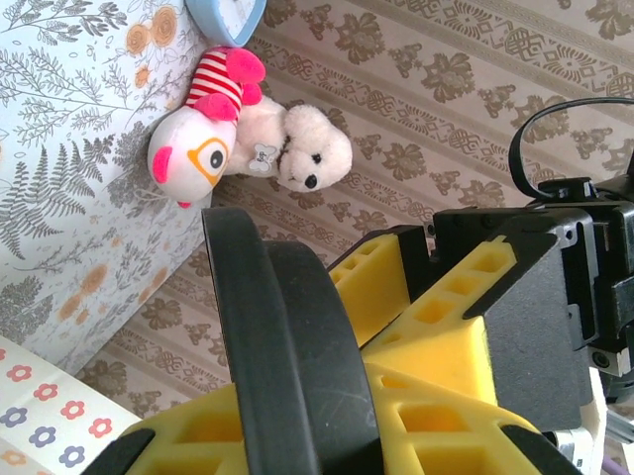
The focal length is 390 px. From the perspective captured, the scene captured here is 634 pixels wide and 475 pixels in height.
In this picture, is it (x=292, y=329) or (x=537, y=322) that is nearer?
(x=292, y=329)

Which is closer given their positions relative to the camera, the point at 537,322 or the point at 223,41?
the point at 537,322

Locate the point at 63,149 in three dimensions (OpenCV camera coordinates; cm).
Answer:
(-22.8, -7.8, 34.1)

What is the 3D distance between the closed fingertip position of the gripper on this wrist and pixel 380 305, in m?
0.09

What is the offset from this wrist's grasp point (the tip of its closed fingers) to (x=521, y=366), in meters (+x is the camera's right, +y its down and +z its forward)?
(0.055, 0.000, 0.013)

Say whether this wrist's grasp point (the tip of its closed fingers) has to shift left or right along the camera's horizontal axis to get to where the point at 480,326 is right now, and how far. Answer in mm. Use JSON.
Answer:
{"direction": "right", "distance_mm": 41}

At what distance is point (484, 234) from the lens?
15.8 centimetres

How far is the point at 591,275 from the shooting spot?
12.4 cm

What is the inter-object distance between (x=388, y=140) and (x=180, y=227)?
0.37 metres

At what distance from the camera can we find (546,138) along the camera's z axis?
0.52 m

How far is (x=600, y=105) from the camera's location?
475mm

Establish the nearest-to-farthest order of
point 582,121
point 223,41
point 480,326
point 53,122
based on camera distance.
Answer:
1. point 480,326
2. point 53,122
3. point 223,41
4. point 582,121

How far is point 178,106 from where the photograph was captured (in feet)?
1.58

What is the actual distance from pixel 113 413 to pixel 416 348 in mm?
270

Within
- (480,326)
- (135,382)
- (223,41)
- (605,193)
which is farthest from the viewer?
(135,382)

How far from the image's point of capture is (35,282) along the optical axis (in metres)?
0.38

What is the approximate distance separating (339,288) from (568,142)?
1.636 feet

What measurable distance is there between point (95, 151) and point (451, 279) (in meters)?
0.38

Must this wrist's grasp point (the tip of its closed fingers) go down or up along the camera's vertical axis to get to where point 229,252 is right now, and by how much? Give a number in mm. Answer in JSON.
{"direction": "up", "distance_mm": 33}

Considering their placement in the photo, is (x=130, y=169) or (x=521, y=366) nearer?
(x=521, y=366)

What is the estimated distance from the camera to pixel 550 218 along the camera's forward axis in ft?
0.40

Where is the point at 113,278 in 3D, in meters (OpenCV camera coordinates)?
(-0.279, 0.056, 0.520)

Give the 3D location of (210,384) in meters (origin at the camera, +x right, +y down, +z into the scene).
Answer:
(-0.178, 0.240, 0.626)

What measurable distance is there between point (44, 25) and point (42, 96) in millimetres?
52

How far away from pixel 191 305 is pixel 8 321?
354 mm

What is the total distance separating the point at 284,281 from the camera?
68 millimetres

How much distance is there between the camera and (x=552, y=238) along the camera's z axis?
112mm
